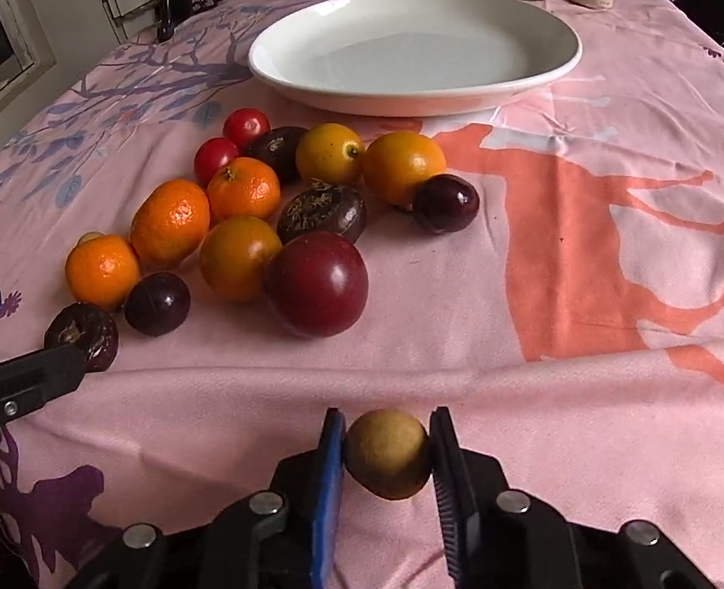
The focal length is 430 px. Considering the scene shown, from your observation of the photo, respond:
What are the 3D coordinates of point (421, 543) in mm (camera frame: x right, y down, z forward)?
(16, 72, 109)

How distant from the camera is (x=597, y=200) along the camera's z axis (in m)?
0.191

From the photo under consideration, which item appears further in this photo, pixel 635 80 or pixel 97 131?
pixel 97 131

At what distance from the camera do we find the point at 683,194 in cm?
18.5

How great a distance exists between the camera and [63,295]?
21.0 centimetres

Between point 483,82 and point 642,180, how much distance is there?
0.426 ft

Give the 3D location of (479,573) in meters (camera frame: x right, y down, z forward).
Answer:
(0.020, 0.049, 0.062)

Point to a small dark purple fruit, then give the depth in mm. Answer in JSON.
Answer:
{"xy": [156, 304], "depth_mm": 164}

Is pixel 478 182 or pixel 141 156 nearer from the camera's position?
pixel 478 182

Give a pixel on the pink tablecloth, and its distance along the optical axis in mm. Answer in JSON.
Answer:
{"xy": [640, 416], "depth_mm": 123}

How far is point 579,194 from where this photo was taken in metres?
0.196

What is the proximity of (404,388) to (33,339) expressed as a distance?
0.211m

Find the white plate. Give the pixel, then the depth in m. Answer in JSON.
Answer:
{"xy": [285, 66], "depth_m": 0.305}

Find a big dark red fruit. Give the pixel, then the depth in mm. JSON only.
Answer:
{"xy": [317, 285], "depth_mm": 148}

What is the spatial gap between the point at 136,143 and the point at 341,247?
0.254 metres

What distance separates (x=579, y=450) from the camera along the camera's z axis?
0.399 feet

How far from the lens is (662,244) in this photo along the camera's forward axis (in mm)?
169

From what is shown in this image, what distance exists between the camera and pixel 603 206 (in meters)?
0.188

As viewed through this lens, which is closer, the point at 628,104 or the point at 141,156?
the point at 628,104

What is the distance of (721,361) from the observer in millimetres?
116

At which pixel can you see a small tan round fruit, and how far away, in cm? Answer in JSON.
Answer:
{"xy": [387, 451], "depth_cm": 10.4}

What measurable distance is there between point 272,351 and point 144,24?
5.610ft
